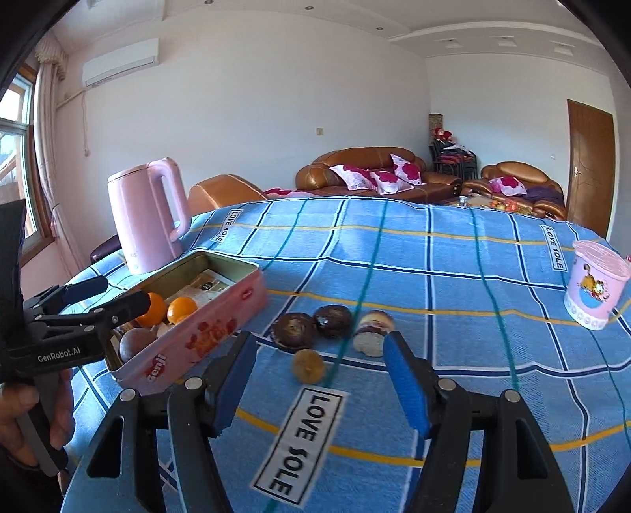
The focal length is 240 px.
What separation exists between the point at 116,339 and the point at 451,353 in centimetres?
37.9

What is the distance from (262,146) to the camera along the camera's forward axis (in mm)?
2213

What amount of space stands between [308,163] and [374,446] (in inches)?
109.64

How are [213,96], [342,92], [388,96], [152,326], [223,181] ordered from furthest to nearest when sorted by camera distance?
[388,96], [342,92], [213,96], [223,181], [152,326]

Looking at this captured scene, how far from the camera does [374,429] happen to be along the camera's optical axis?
137 mm

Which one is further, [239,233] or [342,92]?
[342,92]

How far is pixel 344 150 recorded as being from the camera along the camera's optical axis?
102.26 inches

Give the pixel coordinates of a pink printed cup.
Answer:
(595,292)

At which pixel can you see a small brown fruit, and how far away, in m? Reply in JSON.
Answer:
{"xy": [308, 366], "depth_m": 0.173}

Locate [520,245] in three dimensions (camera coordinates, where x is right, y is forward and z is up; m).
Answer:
(0.313, 0.277, 0.041)

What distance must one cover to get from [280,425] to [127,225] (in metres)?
0.46

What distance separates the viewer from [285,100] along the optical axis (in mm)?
2129

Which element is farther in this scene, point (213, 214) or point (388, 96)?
point (388, 96)

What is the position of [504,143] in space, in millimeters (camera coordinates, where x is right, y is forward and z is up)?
(2894, 2517, 1993)

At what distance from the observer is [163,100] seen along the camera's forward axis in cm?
146.7

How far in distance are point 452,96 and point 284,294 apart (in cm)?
463.2

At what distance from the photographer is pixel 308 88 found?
2.19 meters

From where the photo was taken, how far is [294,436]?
137 mm

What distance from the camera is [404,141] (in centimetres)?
320.2
